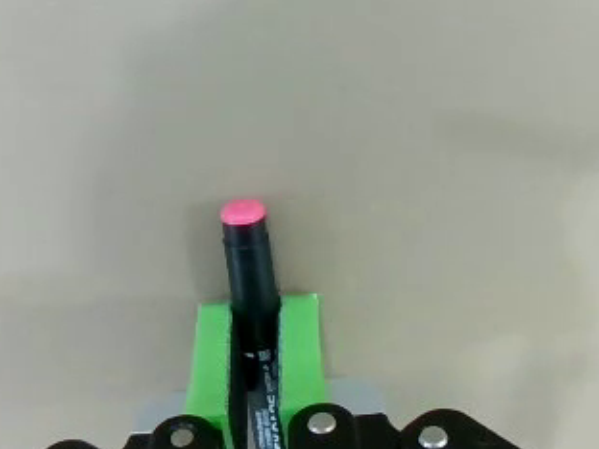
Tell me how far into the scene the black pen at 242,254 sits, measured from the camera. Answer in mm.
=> 144 millimeters.
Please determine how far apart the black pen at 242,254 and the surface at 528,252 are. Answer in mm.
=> 66 millimeters.
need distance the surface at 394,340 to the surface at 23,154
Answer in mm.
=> 96 millimeters.
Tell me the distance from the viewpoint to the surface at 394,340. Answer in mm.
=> 165 millimeters.
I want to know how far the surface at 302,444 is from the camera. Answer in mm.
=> 106 millimeters.
